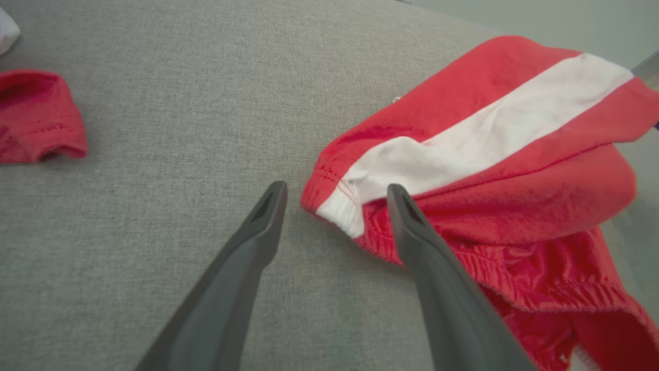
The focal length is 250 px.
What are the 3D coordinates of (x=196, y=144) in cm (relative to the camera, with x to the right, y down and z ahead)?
(-7.6, -1.9, 14.2)

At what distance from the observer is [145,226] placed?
0.118 m

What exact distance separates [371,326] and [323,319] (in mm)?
26

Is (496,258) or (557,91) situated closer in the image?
(496,258)

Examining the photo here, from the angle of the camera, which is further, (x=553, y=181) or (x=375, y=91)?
(x=375, y=91)

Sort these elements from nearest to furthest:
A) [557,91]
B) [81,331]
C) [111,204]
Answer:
[81,331] < [111,204] < [557,91]

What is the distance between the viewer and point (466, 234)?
0.130 metres

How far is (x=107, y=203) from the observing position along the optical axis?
0.386 ft

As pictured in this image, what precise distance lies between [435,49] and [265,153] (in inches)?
8.80

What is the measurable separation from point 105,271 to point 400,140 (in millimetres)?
151

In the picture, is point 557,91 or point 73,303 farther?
point 557,91

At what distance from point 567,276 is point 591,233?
0.111 feet

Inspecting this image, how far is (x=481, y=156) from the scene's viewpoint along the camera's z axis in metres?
0.135

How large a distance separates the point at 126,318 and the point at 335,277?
94 millimetres

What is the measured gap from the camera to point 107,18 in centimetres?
17.3

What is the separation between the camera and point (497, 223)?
12.9 cm

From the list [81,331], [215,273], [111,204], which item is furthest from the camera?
[111,204]

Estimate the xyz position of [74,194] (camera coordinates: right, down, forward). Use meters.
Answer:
(-0.123, 0.008, 0.116)

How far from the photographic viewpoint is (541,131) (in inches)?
5.55

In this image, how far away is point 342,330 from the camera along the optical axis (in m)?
0.122

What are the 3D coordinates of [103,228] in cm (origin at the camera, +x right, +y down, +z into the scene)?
(-10.5, 2.3, 11.3)

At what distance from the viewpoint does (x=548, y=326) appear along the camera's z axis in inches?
5.27

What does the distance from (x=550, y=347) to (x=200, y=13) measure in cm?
32.5
